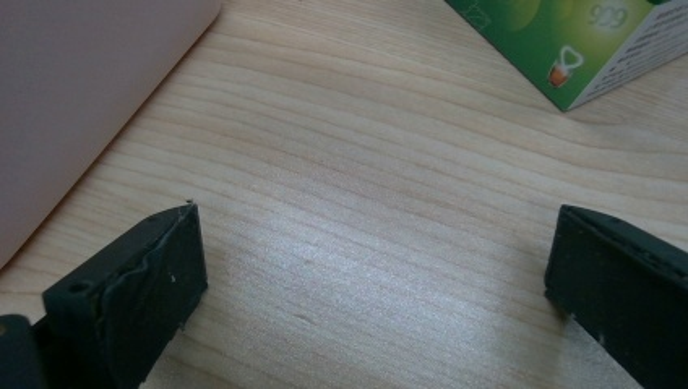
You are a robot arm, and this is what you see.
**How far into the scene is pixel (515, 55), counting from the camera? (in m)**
Approximately 0.13 metres.

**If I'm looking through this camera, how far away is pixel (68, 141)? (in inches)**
Approximately 4 inches.

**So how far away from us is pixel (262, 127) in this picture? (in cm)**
Approximately 12 centimetres.

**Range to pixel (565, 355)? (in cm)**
Approximately 9 centimetres.

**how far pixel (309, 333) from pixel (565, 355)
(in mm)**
Approximately 66 millimetres.

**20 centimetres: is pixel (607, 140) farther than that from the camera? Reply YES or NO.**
NO.

